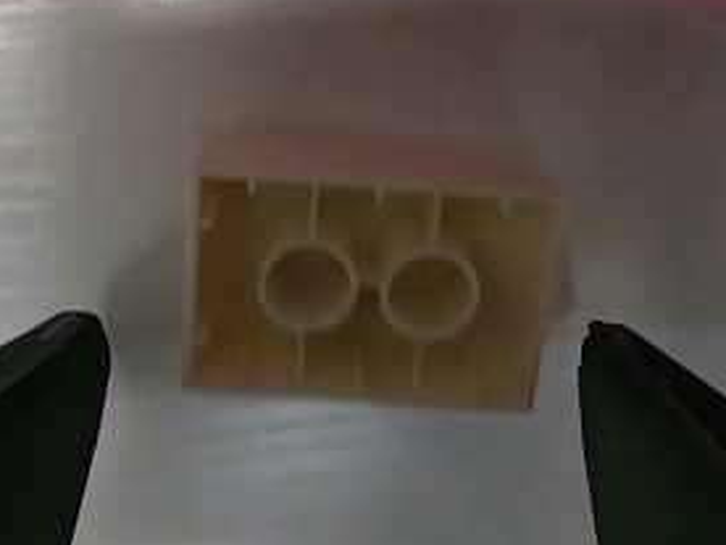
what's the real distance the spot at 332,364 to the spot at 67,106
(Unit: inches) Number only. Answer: 2.1
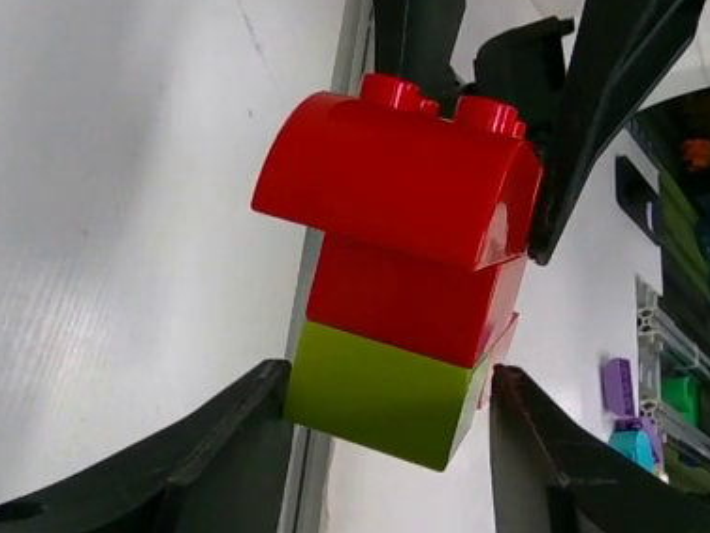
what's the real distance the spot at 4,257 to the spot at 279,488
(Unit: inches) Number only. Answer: 9.6
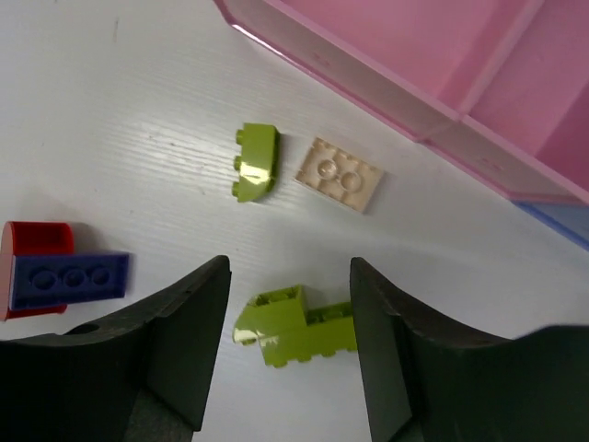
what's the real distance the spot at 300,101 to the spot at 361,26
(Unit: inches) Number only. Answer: 2.4
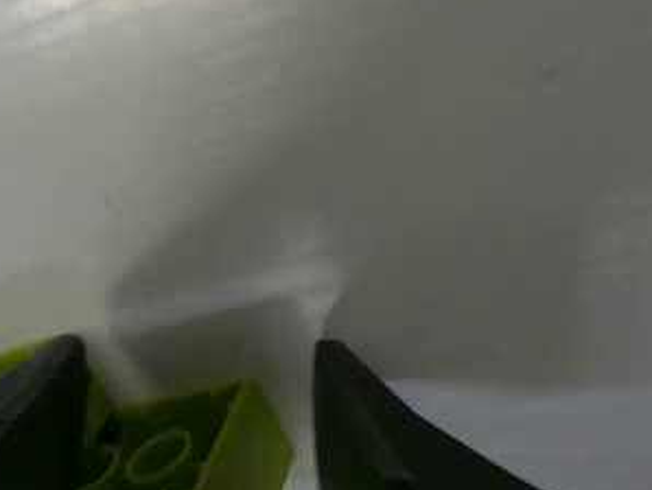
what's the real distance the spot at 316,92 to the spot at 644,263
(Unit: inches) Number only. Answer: 2.2
